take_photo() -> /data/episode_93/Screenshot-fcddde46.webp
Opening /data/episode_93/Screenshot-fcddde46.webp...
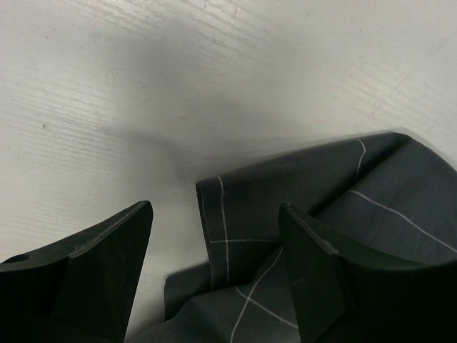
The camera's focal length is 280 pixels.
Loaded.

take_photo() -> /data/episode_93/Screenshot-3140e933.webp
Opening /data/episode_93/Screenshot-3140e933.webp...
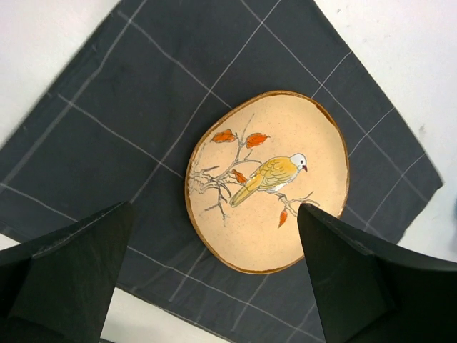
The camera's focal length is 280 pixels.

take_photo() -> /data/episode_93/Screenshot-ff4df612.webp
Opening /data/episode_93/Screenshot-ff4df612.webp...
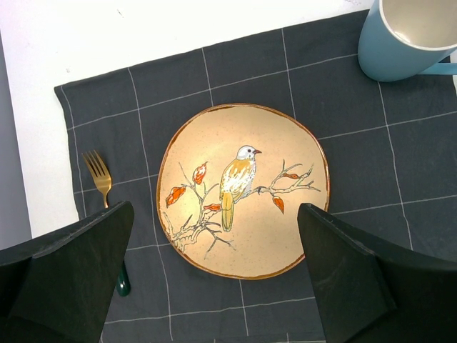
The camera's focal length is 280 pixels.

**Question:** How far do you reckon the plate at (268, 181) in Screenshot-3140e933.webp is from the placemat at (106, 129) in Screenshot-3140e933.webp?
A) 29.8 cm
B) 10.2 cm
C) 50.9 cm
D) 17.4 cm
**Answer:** D

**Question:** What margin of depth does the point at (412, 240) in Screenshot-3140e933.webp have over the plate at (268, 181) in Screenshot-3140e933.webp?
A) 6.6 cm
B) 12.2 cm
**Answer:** B

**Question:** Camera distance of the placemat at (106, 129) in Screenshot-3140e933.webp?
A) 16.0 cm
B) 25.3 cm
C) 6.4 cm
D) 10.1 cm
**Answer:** B

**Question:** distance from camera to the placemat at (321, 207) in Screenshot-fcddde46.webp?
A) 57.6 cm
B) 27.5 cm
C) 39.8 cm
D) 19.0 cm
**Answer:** D

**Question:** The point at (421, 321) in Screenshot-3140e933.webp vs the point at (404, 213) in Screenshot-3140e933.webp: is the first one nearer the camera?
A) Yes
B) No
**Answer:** A

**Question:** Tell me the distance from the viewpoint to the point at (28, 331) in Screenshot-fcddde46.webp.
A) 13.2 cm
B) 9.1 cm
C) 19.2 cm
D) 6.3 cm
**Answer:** D

